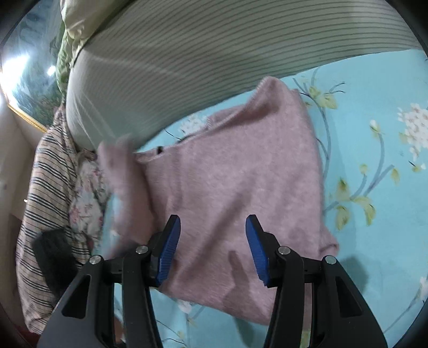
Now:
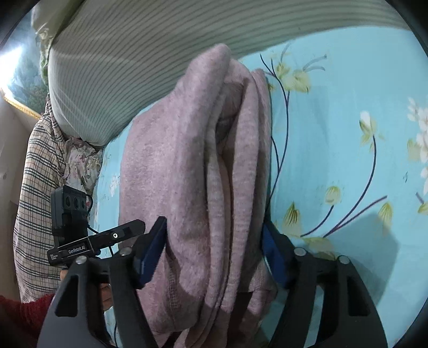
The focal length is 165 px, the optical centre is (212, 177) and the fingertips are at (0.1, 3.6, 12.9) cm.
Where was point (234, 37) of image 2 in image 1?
[273, 62]
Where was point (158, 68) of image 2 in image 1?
[201, 82]
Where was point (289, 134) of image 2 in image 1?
[330, 136]
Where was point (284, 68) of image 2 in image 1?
[316, 91]
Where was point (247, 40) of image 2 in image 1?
[282, 65]
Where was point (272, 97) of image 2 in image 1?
[310, 111]
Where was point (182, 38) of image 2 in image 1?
[228, 59]
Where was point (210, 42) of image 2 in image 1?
[252, 65]
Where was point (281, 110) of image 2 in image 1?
[320, 121]
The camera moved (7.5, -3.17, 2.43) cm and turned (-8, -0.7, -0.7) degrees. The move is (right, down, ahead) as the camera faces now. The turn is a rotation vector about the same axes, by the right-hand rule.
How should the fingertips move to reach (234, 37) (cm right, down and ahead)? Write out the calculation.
Match in image 1: (273, 62)
Lens distortion: too large to triangulate
Depth by eye ≈ 15.2 cm
Right of the camera ≈ 2.9 cm
Down from the camera ≈ -17.8 cm
From the fingertips = (right, down, depth) - fingertips = (2.9, -17.8, 15.2) - (0.1, 3.6, 12.9) = (2.8, -21.4, 2.3) cm
Between the fingers? no
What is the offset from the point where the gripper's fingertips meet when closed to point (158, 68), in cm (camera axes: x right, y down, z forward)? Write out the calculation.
Match in image 1: (201, 82)
Lens distortion: too large to triangulate
Depth by eye ≈ 21.9 cm
Right of the camera ≈ -9.0 cm
Down from the camera ≈ -18.0 cm
From the fingertips = (right, down, depth) - fingertips = (-9.0, -18.0, 21.9) - (0.1, 3.6, 12.9) = (-9.1, -21.6, 9.0) cm
Between the fingers? no
